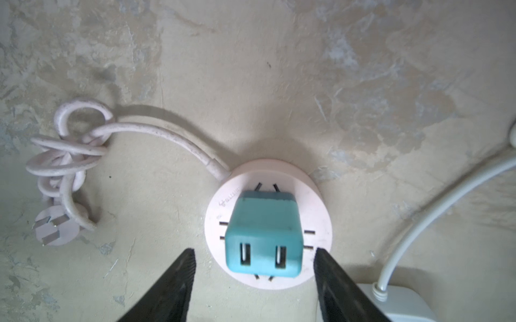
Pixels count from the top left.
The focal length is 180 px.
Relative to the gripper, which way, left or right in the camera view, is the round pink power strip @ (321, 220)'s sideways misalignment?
Right

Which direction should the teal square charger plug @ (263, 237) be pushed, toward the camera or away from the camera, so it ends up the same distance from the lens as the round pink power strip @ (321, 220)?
Away from the camera

